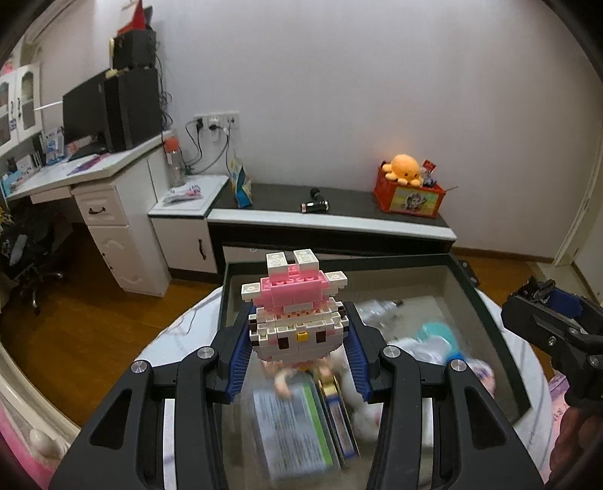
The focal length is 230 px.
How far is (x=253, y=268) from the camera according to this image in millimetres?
232

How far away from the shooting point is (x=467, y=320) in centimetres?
21.5

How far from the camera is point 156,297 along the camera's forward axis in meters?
1.07

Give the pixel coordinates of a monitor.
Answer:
(98,113)

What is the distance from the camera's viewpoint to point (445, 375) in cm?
6.1

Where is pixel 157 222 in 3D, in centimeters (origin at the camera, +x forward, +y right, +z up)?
(91.9, -63.0, 11.8)

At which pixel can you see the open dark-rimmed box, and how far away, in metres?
(486,317), 0.186 metres

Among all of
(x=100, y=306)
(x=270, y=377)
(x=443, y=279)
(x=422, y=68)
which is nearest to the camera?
(x=270, y=377)

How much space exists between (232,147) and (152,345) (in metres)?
1.09

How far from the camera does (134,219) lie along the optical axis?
0.80 meters

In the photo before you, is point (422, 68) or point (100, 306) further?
point (100, 306)

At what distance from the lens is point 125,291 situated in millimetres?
1058

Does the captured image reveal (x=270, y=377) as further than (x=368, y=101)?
No

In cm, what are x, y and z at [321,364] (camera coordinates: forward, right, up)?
(17.1, 2.1, -9.3)

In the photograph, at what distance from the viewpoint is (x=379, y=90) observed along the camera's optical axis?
872 millimetres

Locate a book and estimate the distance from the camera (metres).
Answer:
[298,434], 0.127 metres

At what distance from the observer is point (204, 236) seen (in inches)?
38.36

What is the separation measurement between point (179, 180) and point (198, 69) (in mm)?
588

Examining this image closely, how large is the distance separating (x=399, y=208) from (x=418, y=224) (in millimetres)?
124

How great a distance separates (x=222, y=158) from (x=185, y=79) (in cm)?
49.1
